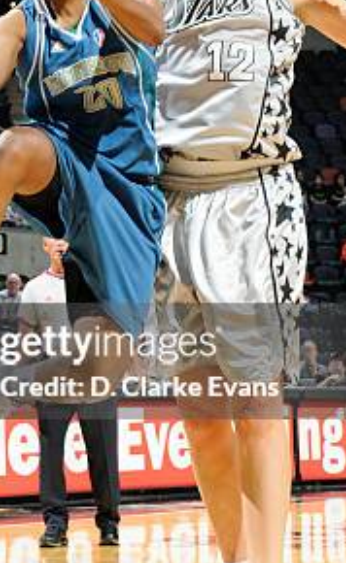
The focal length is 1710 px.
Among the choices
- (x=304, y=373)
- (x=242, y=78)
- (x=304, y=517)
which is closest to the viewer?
(x=242, y=78)

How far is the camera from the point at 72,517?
12132mm

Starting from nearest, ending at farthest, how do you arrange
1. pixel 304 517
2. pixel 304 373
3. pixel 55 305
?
pixel 55 305, pixel 304 517, pixel 304 373

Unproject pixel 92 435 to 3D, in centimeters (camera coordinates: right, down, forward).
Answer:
(-46, 88, 985)

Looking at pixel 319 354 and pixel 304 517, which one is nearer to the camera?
pixel 304 517

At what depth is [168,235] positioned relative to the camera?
4784 millimetres

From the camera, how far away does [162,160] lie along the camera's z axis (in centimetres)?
485

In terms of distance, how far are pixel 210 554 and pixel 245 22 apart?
5222 mm

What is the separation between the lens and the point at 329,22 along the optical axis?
491 centimetres

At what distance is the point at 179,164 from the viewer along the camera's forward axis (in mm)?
4787

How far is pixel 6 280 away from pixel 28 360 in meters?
8.12

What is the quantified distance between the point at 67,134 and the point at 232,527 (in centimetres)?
132

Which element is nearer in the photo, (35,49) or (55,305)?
(35,49)

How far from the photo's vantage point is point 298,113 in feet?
84.1

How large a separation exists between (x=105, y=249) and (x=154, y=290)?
504mm

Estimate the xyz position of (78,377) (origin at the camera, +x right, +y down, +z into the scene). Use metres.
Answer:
(-0.36, 0.36, 6.50)

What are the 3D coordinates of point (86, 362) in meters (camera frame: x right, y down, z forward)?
(-0.30, 0.28, 5.88)

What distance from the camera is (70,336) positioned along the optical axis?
5.74 metres

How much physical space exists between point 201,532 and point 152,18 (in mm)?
6470

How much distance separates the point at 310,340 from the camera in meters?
17.2

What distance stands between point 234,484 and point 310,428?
10052 mm

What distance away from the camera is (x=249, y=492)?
467cm

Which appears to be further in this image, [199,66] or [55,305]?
[55,305]
